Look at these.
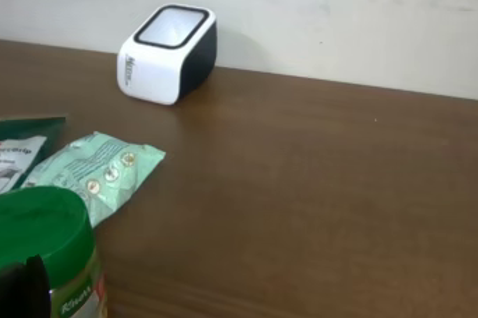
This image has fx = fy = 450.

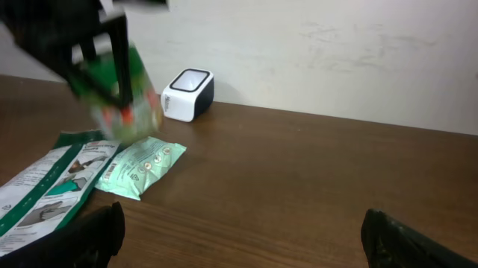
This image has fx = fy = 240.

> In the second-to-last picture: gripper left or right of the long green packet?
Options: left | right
right
